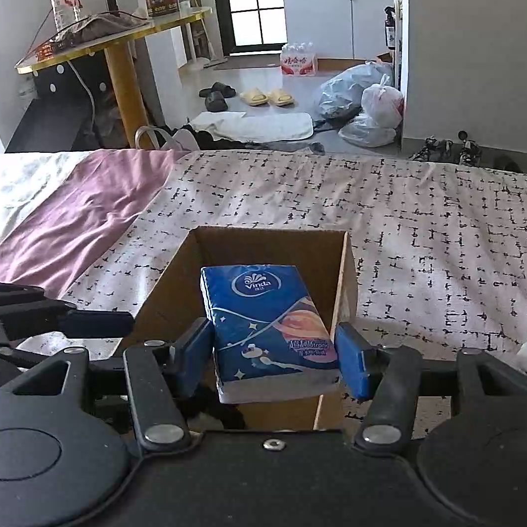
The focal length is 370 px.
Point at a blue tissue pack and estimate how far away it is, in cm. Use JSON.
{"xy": [273, 346], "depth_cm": 13.0}
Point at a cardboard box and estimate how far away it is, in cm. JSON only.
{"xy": [322, 257], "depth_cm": 35.1}
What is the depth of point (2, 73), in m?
1.185
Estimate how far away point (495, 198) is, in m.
0.511
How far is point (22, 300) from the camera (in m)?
0.189
